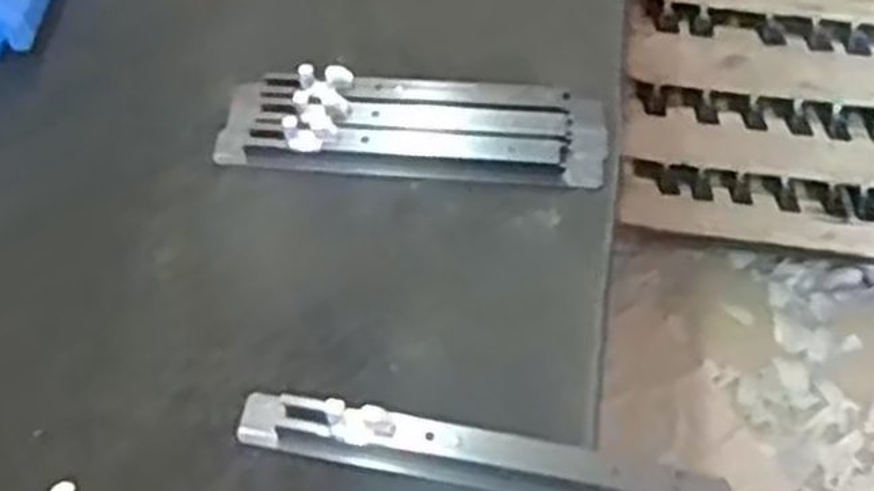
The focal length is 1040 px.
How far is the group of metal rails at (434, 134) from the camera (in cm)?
57.5
